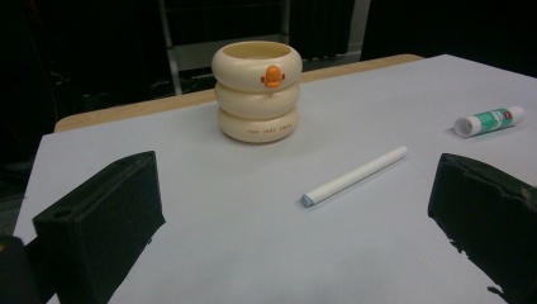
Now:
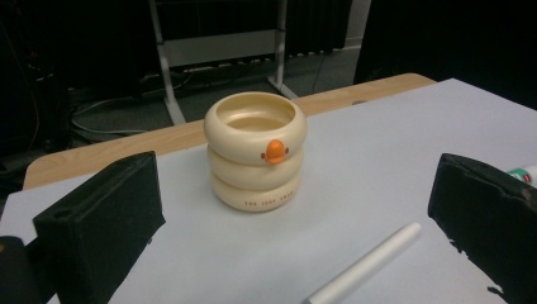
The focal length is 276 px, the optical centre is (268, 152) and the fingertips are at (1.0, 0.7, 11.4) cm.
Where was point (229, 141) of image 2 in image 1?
[233, 69]
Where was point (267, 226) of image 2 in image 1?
[269, 153]
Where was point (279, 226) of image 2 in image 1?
[279, 153]
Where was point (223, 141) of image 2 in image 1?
[228, 70]
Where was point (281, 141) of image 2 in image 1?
[278, 66]
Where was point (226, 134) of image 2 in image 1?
[230, 65]
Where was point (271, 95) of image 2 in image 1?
[270, 43]
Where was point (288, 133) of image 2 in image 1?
[284, 62]
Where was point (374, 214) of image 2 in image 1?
[366, 144]
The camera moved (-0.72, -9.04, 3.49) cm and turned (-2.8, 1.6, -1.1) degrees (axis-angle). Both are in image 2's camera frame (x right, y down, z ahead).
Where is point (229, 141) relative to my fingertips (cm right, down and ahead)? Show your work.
In image 1: (233, 69)
Lens distortion: small
With the camera's turn undone = (233, 69) rotated by (2.8, -1.6, 1.1) degrees = (226, 53)
Shift in y = 53 - 141 = -88 px
Pixels from centre = 53 - 152 = -99 px
Depth = (focal length × move down - pixels from centre × move ahead) / shift = (276 × (-9.04) - (-99) × 3.49) / (-88) = (-2495.04 - (-345.51)) / (-88) = -2149.53 / (-88) = 24.4 cm
Right of the camera = (x - centre x) × depth / focal length = (229 - 268) × 24.4 / 276 = -3.4 cm
Down from the camera = (y - centre y) × depth / focal length = (141 - 152) × 24.4 / 276 = -1.0 cm
Offset = (right, down, depth) - fingertips = (-3.4, -1.0, 24.4) - (1.0, 0.7, 11.4) = (-4.4, -1.7, 13.0) cm
Between the fingers? no
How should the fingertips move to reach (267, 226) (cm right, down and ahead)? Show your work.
In image 1: (269, 153)
Lens distortion: small
With the camera's turn undone = (269, 153) rotated by (2.8, -1.6, 1.1) degrees = (261, 139)
Shift in y = 139 - 226 = -87 px
Pixels from centre = 139 - 152 = -13 px
Depth = (focal length × move down - pixels from centre × move ahead) / shift = (276 × (-9.04) - (-13) × 3.49) / (-87) = (-2495.04 - (-45.37)) / (-87) = -2449.67 / (-87) = 28.2 cm
Right of the camera = (x - centre x) × depth / focal length = (267 - 268) × 28.2 / 276 = -0.1 cm
Down from the camera = (y - centre y) × depth / focal length = (226 - 152) × 28.2 / 276 = 7.6 cm
Offset = (right, down, depth) - fingertips = (-0.1, 7.6, 28.2) - (1.0, 0.7, 11.4) = (-1.1, 6.9, 16.8) cm
Between the fingers? no
